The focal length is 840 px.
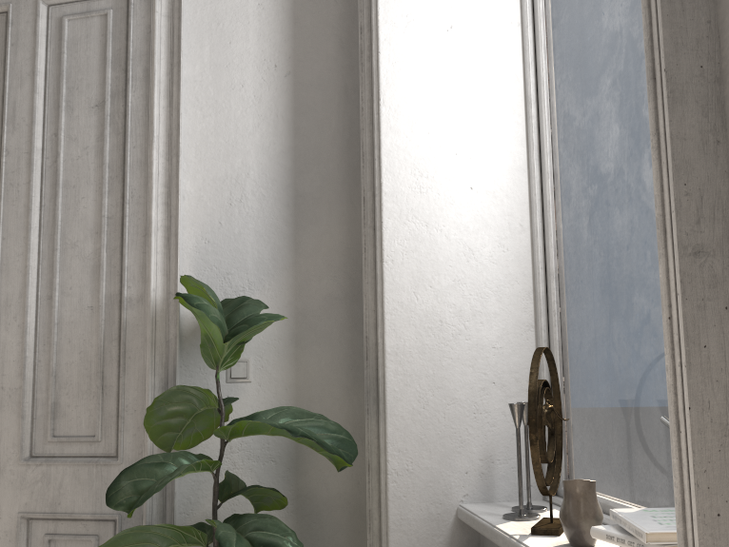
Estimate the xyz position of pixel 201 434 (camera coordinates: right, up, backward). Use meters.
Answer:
(-0.51, -0.50, -2.65)

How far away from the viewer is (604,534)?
1.44 metres

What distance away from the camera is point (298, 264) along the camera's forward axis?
9.28 ft

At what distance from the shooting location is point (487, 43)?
2.62 metres

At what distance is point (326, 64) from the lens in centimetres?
293

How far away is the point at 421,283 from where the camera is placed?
249 centimetres

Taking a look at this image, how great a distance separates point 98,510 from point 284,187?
47.1 inches

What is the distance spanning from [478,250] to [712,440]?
197 cm

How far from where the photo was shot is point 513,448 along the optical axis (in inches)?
96.8

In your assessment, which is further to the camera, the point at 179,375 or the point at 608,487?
the point at 179,375

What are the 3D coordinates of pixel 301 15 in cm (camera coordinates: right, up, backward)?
(-22, 90, -295)

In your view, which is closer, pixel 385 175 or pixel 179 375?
pixel 385 175

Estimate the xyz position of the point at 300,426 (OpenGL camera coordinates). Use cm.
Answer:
(-18, -42, -235)

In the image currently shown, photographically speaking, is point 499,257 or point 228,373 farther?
point 228,373

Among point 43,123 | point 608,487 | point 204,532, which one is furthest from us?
point 43,123

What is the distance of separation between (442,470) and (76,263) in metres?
1.41

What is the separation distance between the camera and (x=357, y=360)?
111 inches

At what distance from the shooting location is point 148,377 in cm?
271

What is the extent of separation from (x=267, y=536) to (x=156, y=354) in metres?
0.80

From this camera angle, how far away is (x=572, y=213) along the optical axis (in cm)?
234

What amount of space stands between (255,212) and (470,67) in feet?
2.80

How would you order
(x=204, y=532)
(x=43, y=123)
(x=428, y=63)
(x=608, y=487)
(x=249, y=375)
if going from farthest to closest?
(x=43, y=123) > (x=249, y=375) > (x=428, y=63) > (x=204, y=532) > (x=608, y=487)

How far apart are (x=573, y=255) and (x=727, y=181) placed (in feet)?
5.79
